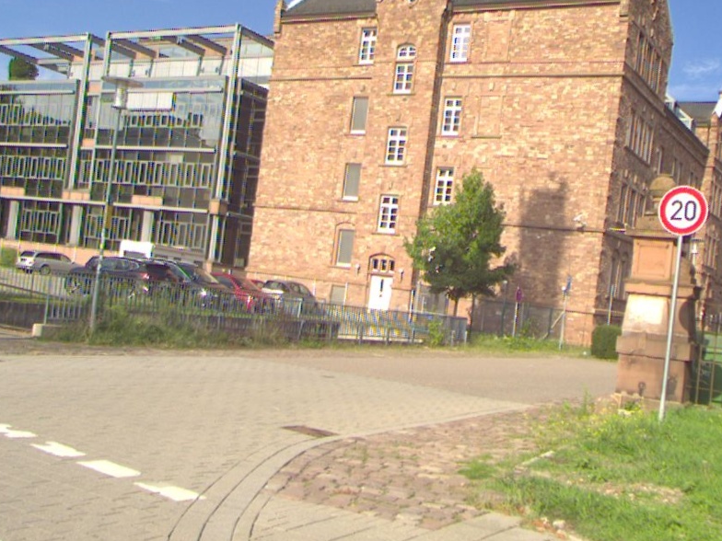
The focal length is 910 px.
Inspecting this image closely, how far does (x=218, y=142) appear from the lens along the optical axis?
194 ft

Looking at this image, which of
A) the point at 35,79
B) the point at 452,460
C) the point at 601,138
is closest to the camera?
the point at 452,460

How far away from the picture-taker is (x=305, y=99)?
55819mm

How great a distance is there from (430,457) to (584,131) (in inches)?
1576

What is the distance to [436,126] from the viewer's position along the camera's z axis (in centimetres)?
5069

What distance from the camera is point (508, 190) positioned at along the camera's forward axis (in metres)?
48.2

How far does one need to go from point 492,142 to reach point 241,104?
1855 cm

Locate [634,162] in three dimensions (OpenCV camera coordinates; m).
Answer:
(14.73, -5.57, 48.62)

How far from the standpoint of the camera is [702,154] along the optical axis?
6591 cm

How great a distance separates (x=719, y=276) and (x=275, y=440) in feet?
241

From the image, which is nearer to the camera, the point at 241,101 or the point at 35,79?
the point at 241,101

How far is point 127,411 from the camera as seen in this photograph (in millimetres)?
9201

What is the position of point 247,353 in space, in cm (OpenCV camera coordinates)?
(-233, 165, 1872)

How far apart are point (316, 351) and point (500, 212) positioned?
21665mm

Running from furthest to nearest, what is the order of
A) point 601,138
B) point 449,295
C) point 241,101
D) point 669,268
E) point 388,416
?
point 241,101 > point 601,138 > point 449,295 > point 669,268 > point 388,416

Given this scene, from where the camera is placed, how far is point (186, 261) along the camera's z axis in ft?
162

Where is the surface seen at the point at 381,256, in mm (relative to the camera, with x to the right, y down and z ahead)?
(1232, -773, 51458)

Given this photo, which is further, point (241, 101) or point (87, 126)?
point (87, 126)

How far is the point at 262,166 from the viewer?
5707 centimetres

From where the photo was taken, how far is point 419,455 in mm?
8708

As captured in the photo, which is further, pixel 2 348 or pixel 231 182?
pixel 231 182

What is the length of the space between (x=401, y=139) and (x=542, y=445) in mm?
42608

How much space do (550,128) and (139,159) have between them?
96.1 ft
